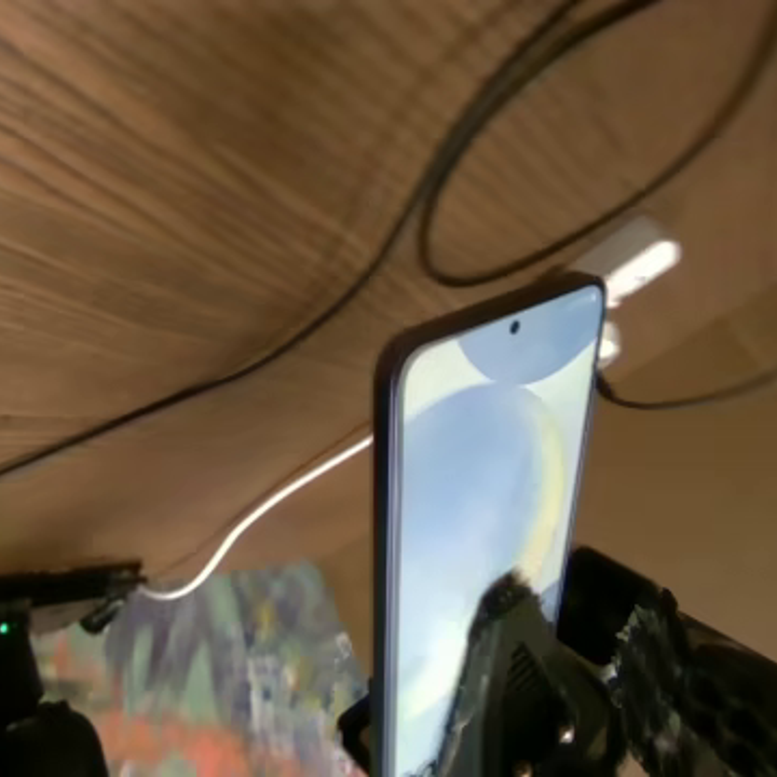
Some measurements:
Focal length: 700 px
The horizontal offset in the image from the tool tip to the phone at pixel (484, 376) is 4.0 centimetres right.
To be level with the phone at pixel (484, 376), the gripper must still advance 6.7 centimetres.
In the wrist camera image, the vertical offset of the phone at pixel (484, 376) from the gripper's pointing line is 0.8 centimetres up.
